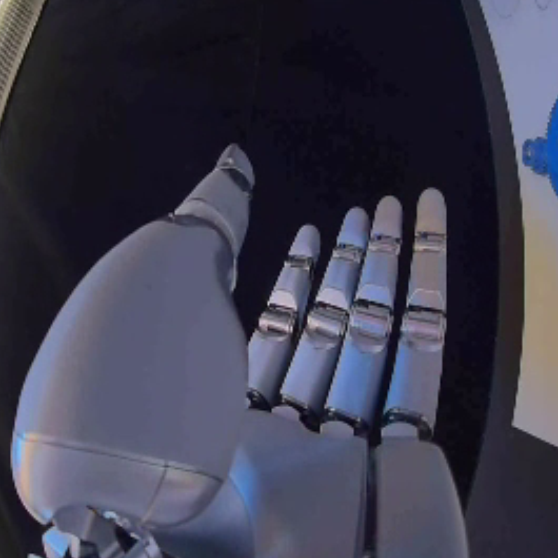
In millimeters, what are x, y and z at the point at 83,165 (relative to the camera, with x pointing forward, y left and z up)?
(613, 512, 238)

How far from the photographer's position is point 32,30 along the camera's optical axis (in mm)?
924

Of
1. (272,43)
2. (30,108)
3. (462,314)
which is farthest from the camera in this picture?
(30,108)

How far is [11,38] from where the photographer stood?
81.7cm

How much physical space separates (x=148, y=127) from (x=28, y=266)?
0.496 metres

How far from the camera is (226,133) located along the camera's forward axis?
0.521 m

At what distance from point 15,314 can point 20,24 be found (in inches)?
53.50

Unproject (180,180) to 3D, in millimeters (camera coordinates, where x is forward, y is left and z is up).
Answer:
(532, 194, 158)

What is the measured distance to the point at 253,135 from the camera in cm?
50.7

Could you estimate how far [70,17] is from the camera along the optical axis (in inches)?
31.45

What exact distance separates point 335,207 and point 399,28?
335 mm

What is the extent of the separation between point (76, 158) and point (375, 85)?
29.53 inches

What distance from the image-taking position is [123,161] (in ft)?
1.892

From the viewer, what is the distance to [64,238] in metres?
0.590

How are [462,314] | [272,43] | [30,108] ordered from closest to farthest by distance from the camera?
[462,314] → [272,43] → [30,108]

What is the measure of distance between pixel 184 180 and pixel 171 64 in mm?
277

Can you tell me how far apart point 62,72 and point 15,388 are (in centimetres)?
90.3

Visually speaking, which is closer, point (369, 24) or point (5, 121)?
point (369, 24)

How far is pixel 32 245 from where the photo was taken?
622 millimetres

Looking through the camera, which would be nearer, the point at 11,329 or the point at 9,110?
the point at 11,329

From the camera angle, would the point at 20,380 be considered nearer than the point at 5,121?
Yes

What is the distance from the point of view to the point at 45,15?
0.909 meters

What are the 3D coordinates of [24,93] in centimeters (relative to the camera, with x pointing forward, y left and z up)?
(80.5, 108.8, 64.4)
